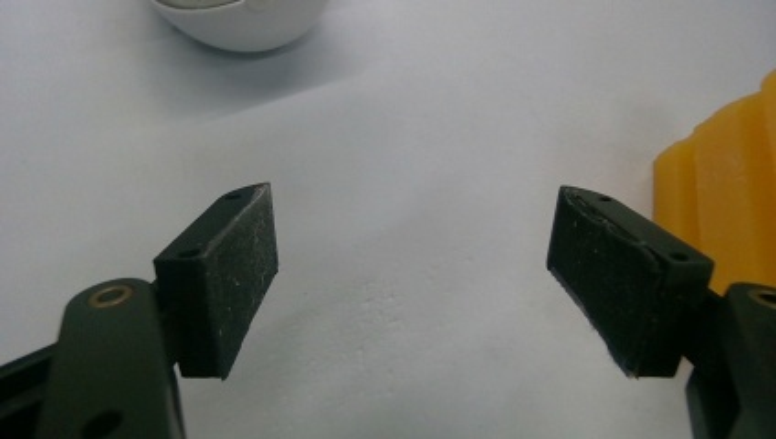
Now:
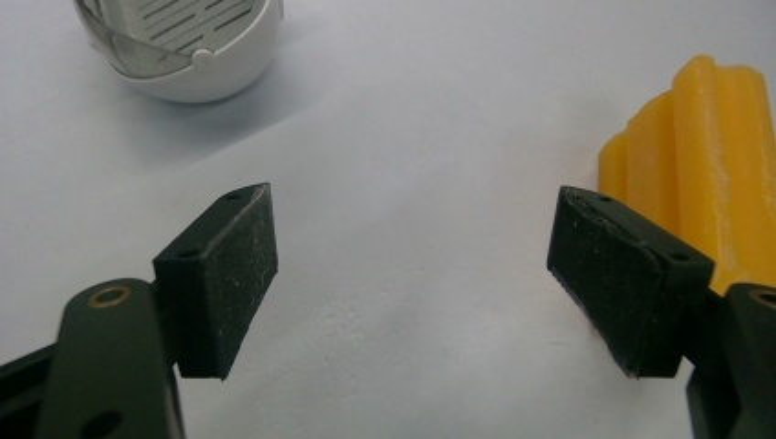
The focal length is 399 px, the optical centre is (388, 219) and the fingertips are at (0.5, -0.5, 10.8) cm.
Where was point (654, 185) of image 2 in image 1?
[737, 190]
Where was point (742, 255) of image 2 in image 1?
out of view
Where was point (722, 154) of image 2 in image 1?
out of view
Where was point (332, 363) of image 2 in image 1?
[366, 353]
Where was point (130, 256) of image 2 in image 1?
[146, 228]
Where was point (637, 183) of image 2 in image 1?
[712, 190]
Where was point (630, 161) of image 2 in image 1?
[700, 167]
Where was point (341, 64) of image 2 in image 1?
[389, 37]
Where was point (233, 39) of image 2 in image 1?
out of view
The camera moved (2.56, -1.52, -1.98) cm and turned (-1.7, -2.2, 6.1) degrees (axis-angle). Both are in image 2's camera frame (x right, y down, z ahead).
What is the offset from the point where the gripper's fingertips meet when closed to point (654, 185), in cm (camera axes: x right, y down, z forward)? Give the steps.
Same point in image 1: (737, 190)
Lens distortion: small
Corrected for the turn = (737, 190) rotated by (1.7, 2.2, -6.1) degrees = (761, 138)
Disparity in x = 761 − 654 = 107 px
Pixels from centre = 761 − 388 = 373 px
Depth = (focal length × move right − pixels from centre × move ahead) ÷ disparity = (399 × 2.56 − 373 × (-1.98)) ÷ 107 = (1021.44 − (-738.54)) ÷ 107 = 1759.98 ÷ 107 = 16.4 cm
Right of the camera ≈ 11.1 cm
Down from the camera ≈ -1.4 cm
From the fingertips = (right, down, depth) − fingertips = (11.1, -1.4, 16.4) − (0.5, -0.5, 10.8) = (10.6, -0.9, 5.6) cm
If I closed now, would that point be between the fingertips? no
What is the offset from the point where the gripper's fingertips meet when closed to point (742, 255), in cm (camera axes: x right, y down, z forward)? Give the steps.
Same point in image 1: out of view, so can't triangulate
Depth ≈ 12.1 cm
Right of the camera ≈ 10.9 cm
Down from the camera ≈ 1.1 cm
From the fingertips = (right, down, depth) − fingertips = (10.9, 1.1, 12.1) − (0.5, -0.5, 10.8) = (10.4, 1.6, 1.3) cm
If I closed now, would that point be between the fingertips? no
